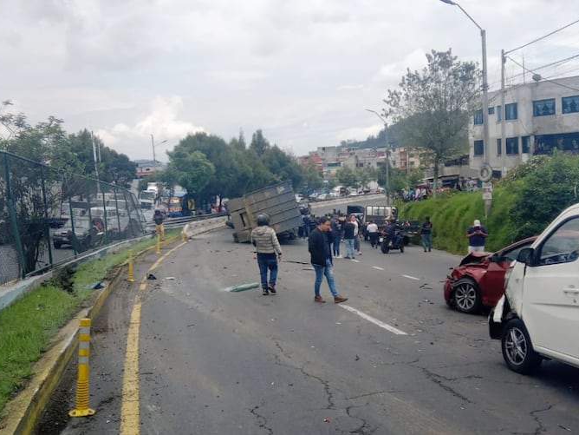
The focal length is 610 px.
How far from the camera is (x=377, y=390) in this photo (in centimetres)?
644

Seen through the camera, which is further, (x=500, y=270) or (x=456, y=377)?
(x=500, y=270)

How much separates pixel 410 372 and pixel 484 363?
104 centimetres

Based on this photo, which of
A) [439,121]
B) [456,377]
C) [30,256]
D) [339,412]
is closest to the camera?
[339,412]

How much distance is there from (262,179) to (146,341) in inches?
2212

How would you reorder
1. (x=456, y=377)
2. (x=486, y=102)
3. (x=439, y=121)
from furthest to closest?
1. (x=439, y=121)
2. (x=486, y=102)
3. (x=456, y=377)

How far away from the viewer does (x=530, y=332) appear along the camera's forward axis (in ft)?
21.7

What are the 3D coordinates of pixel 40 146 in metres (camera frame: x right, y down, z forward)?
(-6.42, -1.83, 15.64)

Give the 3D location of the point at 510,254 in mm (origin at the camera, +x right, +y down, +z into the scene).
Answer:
(3724, 627, 10333)

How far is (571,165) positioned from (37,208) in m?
15.6

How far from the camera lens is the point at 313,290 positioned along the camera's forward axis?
45.4ft

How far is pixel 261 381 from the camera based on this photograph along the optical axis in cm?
681

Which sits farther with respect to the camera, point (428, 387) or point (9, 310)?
point (9, 310)

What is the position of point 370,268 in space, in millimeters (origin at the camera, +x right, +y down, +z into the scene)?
(2547, 1608, 19245)

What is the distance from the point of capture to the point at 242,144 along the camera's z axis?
68176 millimetres

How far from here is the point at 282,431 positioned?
533 centimetres

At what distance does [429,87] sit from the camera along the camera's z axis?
36.5 metres

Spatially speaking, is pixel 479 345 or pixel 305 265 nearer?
pixel 479 345

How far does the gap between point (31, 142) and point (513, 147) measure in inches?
1698

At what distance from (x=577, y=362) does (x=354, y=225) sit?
17612 mm

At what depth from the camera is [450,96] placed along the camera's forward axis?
119 feet

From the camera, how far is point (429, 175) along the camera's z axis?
73460mm

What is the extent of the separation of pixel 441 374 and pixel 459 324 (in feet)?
10.3
